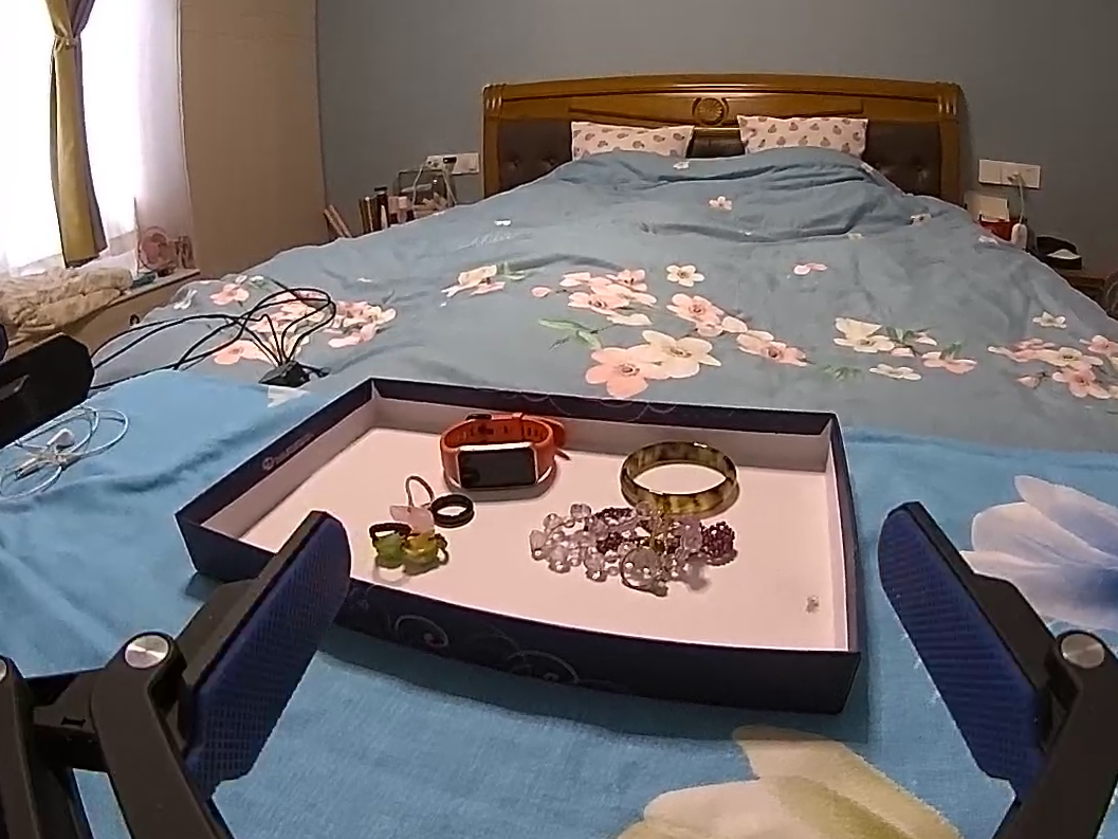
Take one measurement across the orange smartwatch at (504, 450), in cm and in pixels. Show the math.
Real size ≈ 6.5 cm
Edges: (442, 454), (560, 448)
Apparent size = √((560 - 442)² + (454 - 448)²) = 118 px
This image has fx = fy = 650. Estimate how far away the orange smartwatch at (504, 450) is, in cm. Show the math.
Distance from the camera = focal length × real size / apparent size = 650 × 6.5 / 118 = 35.8 cm
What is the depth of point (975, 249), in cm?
126.0
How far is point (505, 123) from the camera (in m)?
2.441
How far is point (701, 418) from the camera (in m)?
0.366
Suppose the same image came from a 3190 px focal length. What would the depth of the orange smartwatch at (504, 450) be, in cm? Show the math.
Distance from the camera = focal length × real size / apparent size = 3190 × 6.5 / 118 = 175.7 cm
